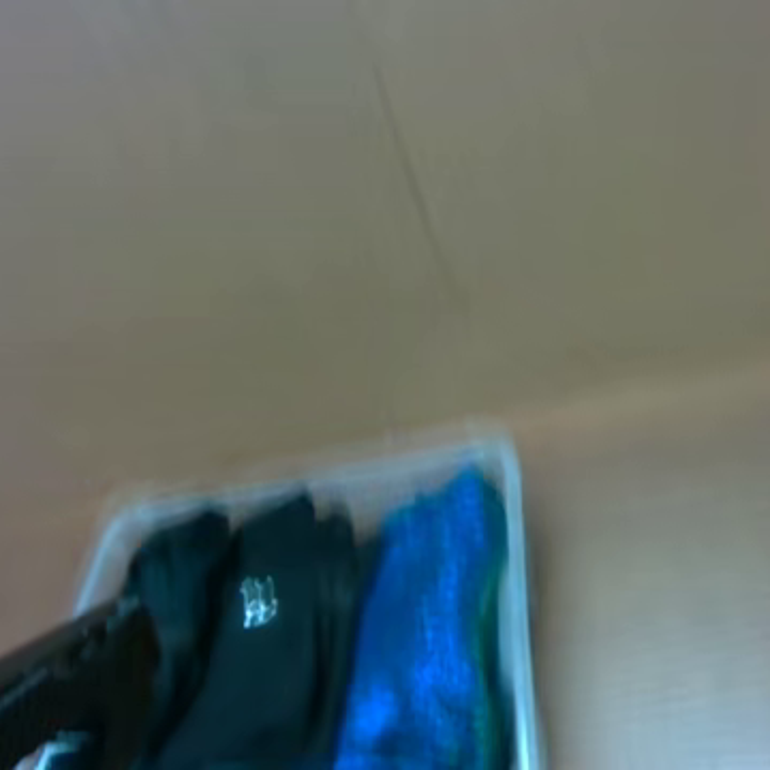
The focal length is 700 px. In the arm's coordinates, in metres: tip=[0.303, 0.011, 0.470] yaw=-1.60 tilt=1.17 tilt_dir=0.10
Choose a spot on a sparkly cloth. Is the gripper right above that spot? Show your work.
Sparkly cloth: at (424, 702)
Where the gripper would land: below the picture
Gap right in the picture ~ -0.145 m
Gap up in the picture ~ 0.108 m
Picture right, in the arm's axes = (cos(yaw), sin(yaw)) = (cos(-1.60), sin(-1.60)) = (-0.029, -1.000)
Picture up, in the arm's axes = (-sin(yaw), cos(yaw)) = (1.000, -0.029)
Move = gap right * picture right + gap up * picture up = -0.145 * (-0.029, -1.000) + 0.108 * (1.000, -0.029) = (0.112, 0.142) m
Target = tip + move = (0.303, 0.011) + (0.112, 0.142) = (0.415, 0.153) m
Distance to move = sqrt(0.112**2 + 0.142**2) = 0.181 m
Lined up (within 0.02 m)? 0.181 >= 0.02, so no
